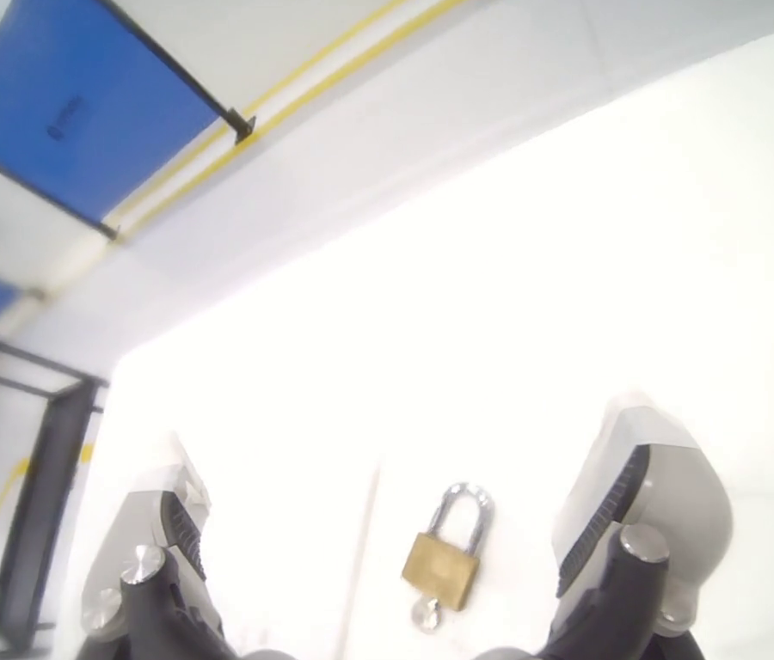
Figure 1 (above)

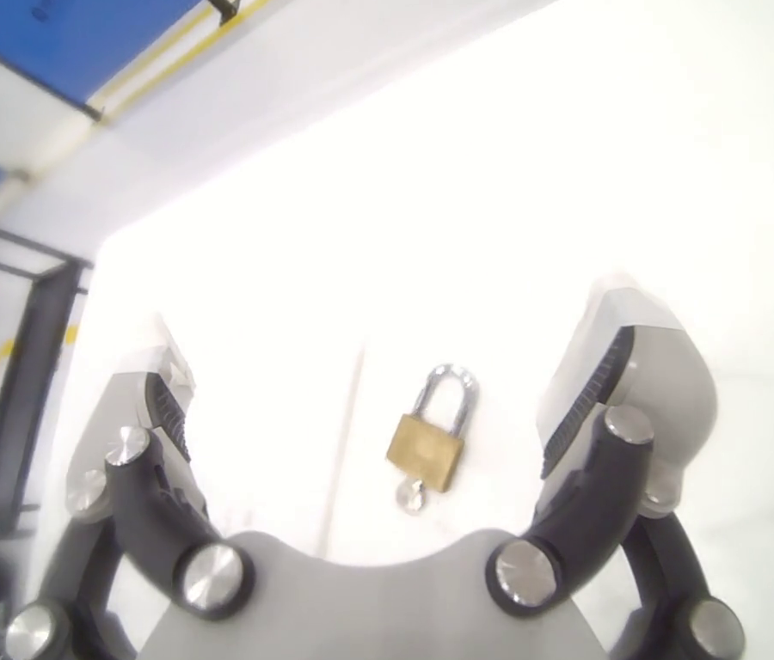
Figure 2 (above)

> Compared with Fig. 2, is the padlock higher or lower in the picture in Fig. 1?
lower
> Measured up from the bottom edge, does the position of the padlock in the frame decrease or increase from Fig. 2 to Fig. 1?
decrease
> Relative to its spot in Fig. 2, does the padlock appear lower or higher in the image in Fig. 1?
lower
